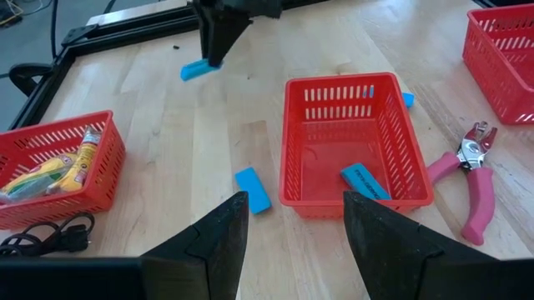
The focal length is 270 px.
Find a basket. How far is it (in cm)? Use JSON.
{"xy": [347, 124], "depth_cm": 31.9}
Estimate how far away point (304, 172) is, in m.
0.29
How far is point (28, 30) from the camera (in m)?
2.89
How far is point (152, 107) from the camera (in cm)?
40.1
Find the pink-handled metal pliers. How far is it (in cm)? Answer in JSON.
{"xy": [477, 141], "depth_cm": 26.7}
